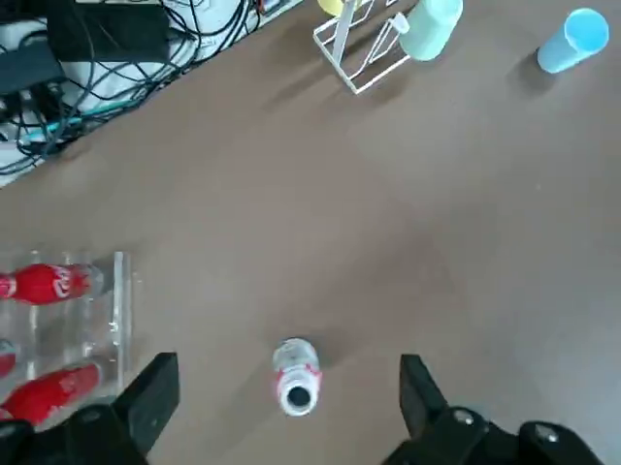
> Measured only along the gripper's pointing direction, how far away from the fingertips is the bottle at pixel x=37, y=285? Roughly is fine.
Roughly 27 centimeters.
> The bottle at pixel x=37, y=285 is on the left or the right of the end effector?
Left.
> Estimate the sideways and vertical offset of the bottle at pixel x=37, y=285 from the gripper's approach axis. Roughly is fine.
32 centimeters left; 4 centimeters down.
